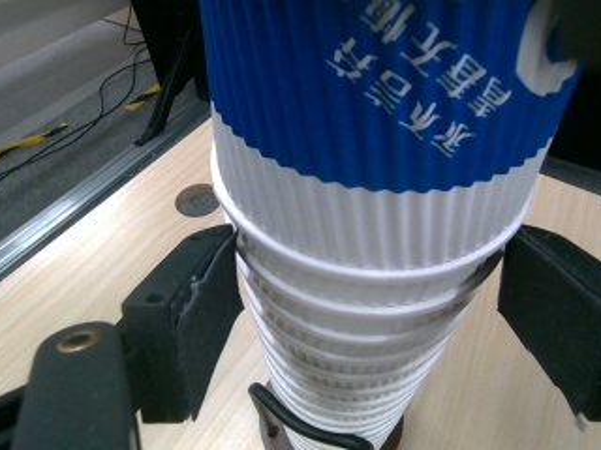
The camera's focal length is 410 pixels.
Question: So how far away from us is the spot at pixel (402, 280) in this picture?
Answer: 0.07 meters

Question: The spot at pixel (487, 387) or the spot at pixel (62, 53): which one is farther away from the camera?
Answer: the spot at pixel (62, 53)

Question: Given the spot at pixel (87, 171) and the spot at pixel (130, 79), return the one farther from the camera.
Answer: the spot at pixel (130, 79)

